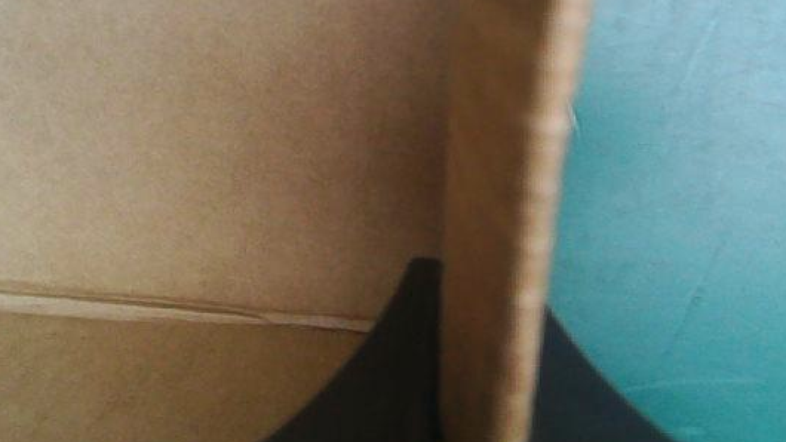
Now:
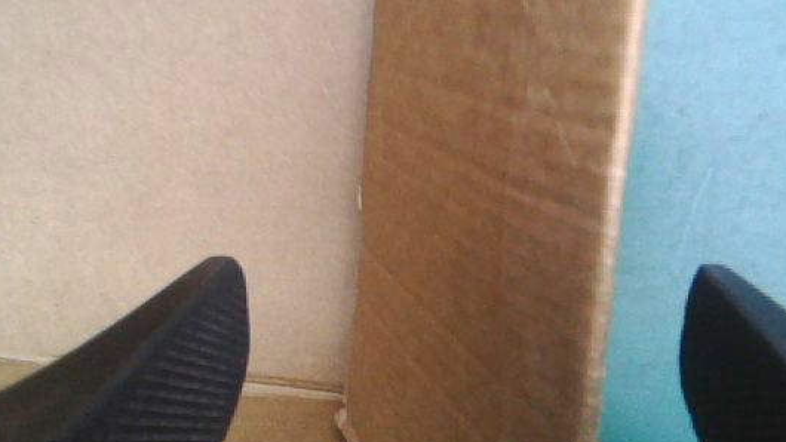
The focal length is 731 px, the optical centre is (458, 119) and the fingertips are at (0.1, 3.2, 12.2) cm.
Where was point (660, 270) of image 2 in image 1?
[645, 151]
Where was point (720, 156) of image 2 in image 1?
[725, 4]
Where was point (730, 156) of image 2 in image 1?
[738, 3]
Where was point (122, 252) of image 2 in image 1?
out of view
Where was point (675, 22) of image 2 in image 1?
out of view
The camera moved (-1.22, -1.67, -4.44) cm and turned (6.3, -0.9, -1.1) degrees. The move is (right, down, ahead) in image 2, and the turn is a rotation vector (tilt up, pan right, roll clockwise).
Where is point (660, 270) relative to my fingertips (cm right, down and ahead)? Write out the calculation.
Match in image 1: (645, 151)
Lens distortion: small
Corrected for the turn = (645, 151) rotated by (-6.3, 0.9, 1.1) degrees = (658, 236)
Shift in y = 236 - 270 = -34 px
Pixels from centre = 236 - 119 = 117 px
Depth = (focal length × move down - pixels from centre × move ahead) / shift = (731 × (-1.67) - 117 × (-4.44)) / (-34) = (-1220.77 - (-519.48)) / (-34) = -701.29 / (-34) = 20.6 cm
Right of the camera = (x - centre x) × depth / focal length = (660 - 458) × 20.6 / 731 = 5.7 cm
Down from the camera = (y - centre y) × depth / focal length = (270 - 119) × 20.6 / 731 = 4.3 cm
From the fingertips = (right, down, depth) - fingertips = (5.7, 4.3, 20.6) - (0.1, 3.2, 12.2) = (5.6, 1.1, 8.4) cm
Would the fingertips close on that exact spot? no
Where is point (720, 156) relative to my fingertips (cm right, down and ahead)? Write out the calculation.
Match in image 1: (725, 4)
Lens distortion: small
Corrected for the turn = (725, 4) rotated by (-6.3, 0.9, 1.1) degrees = (737, 90)
Shift in y = 90 - 156 = -66 px
Pixels from centre = 90 - 119 = -29 px
Depth = (focal length × move down - pixels from centre × move ahead) / shift = (731 × (-1.67) - (-29) × (-4.44)) / (-66) = (-1220.77 - 128.76) / (-66) = -1349.53 / (-66) = 20.4 cm
Right of the camera = (x - centre x) × depth / focal length = (720 - 458) × 20.4 / 731 = 7.3 cm
Down from the camera = (y - centre y) × depth / focal length = (156 - 119) × 20.4 / 731 = 1.0 cm
From the fingertips = (right, down, depth) - fingertips = (7.3, 1.0, 20.4) - (0.1, 3.2, 12.2) = (7.2, -2.2, 8.2) cm
Would the fingertips close on that exact spot? no
